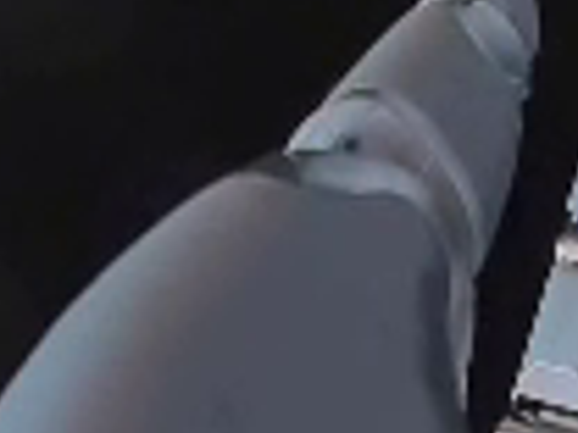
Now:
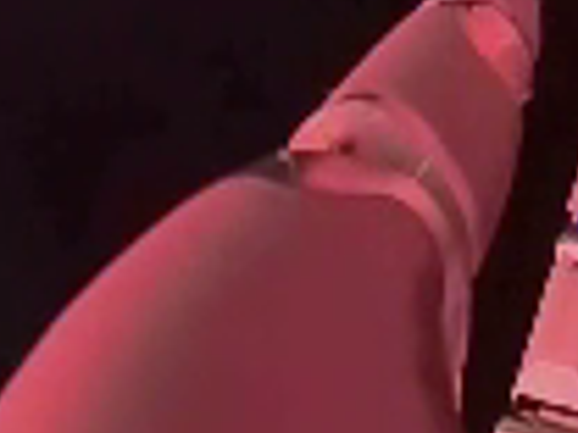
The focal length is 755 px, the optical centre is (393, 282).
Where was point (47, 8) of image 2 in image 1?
[98, 144]
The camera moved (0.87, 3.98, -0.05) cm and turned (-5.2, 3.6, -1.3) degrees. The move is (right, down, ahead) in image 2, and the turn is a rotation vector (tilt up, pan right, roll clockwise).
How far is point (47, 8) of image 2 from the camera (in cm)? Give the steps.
Same point in image 1: (98, 144)
Lens distortion: too large to triangulate
Estimated depth ≈ 74.1 cm
